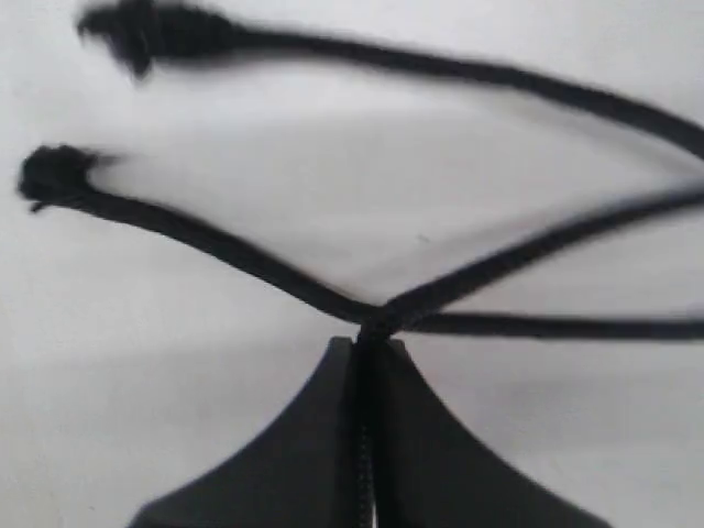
**In this picture, how far from the camera is point [585, 436]?
A. 30.7 centimetres B. 17.2 centimetres**
B

**the depth at the small knot @ [50, 174]?
A. 28.1 centimetres B. 14.6 centimetres C. 54.0 centimetres**
B

**What's the depth of point [338, 120] in this frame?
A. 14.3 centimetres B. 10.2 centimetres C. 7.2 centimetres**
A

